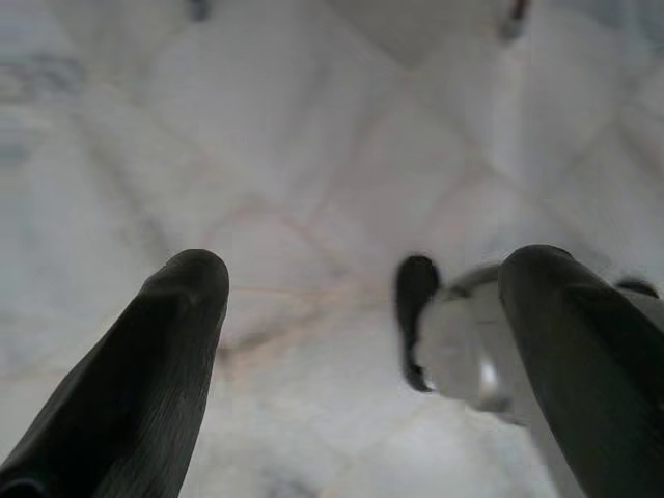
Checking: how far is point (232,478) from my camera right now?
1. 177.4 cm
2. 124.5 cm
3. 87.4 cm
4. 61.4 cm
4.
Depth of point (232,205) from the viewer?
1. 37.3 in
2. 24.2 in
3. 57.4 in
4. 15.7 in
2.
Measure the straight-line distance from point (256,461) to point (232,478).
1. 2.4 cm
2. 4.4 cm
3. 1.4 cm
2.
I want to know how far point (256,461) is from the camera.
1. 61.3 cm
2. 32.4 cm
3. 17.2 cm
1.
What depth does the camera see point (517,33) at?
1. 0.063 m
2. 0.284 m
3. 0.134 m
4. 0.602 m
4.
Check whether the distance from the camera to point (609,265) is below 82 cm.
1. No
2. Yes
2.
